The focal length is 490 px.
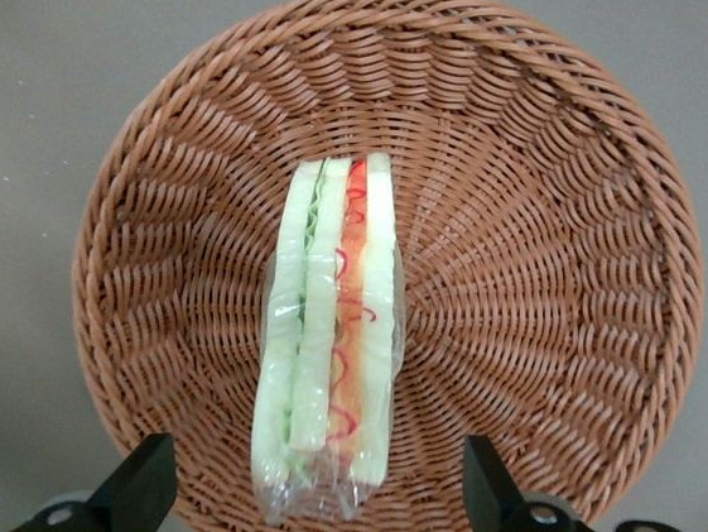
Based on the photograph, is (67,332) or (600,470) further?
(67,332)

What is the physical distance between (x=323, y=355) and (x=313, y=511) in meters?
0.05

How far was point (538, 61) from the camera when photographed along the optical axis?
0.666 feet

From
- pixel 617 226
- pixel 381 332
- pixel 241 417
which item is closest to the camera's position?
pixel 381 332

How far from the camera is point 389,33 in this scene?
21.4 cm

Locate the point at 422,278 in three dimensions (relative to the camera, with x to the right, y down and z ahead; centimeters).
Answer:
(3.6, 0.7, 26.0)

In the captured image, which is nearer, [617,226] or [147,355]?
[617,226]

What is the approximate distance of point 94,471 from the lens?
30.6cm

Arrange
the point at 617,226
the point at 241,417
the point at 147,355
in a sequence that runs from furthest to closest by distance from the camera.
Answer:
the point at 241,417
the point at 147,355
the point at 617,226

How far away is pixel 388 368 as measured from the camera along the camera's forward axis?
178 mm

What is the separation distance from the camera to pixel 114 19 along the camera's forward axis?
26.3 centimetres

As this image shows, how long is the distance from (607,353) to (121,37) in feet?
1.00

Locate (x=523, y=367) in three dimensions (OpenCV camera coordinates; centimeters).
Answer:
(9.4, 5.6, 26.8)

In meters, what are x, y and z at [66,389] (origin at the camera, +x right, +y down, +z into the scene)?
(-0.177, 0.076, 0.298)

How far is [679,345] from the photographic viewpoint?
0.22 meters

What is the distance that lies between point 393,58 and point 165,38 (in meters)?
0.13

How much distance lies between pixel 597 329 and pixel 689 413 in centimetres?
9.3

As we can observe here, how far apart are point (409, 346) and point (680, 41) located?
212 millimetres

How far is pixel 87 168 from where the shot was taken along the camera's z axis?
0.906 ft

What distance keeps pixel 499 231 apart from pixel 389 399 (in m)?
0.12

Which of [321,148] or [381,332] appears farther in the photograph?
[321,148]

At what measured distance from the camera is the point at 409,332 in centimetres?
26.6

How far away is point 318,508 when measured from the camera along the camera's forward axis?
6.38 inches
